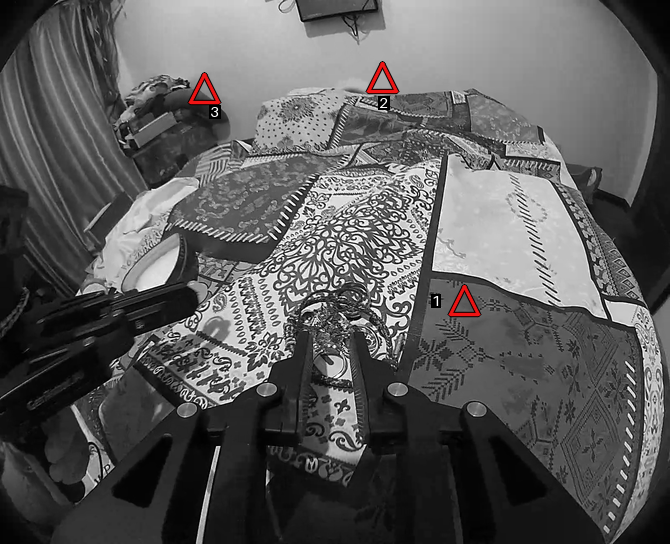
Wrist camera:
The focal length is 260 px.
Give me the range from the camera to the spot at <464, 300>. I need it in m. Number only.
0.134
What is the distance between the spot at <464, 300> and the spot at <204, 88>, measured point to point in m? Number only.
1.922
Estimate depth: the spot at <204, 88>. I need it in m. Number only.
1.247
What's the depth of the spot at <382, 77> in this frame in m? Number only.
1.038
